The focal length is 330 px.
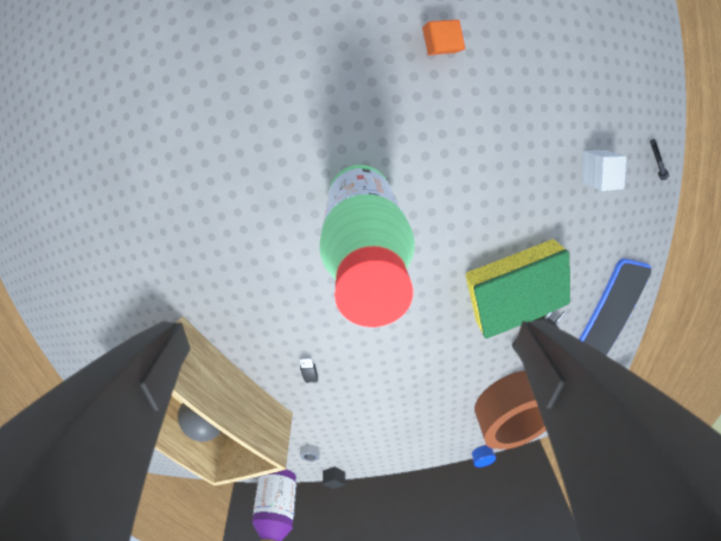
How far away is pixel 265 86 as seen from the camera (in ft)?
0.68

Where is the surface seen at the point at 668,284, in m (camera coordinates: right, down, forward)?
(1.464, 0.070, 1.091)

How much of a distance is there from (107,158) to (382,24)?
25.1 cm

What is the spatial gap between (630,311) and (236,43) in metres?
0.50

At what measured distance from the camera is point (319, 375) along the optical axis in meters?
0.34

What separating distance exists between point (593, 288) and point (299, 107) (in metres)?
0.34

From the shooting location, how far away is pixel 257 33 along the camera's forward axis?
0.613 ft

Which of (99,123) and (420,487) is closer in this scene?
(99,123)

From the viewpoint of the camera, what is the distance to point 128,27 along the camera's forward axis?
168mm

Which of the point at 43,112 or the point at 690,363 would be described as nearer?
the point at 43,112

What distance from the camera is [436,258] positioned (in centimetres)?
27.9

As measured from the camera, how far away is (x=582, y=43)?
18.7 cm

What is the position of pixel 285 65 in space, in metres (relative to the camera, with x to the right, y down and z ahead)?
(-0.054, -0.146, 0.200)

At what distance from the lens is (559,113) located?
0.22 meters

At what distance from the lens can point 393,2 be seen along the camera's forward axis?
180 mm

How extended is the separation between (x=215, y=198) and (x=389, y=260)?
187 millimetres

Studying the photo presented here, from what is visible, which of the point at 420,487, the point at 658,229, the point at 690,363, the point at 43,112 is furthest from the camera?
the point at 690,363

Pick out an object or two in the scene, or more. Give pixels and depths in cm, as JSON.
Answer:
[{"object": "block", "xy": [604, 170], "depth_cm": 21.3}, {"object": "plug", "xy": [308, 369], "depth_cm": 32.5}, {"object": "sponge", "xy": [519, 287], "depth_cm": 26.3}, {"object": "ball", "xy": [196, 425], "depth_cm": 30.5}, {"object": "cube", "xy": [444, 37], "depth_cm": 17.6}, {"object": "bolt", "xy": [658, 160], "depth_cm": 22.7}]
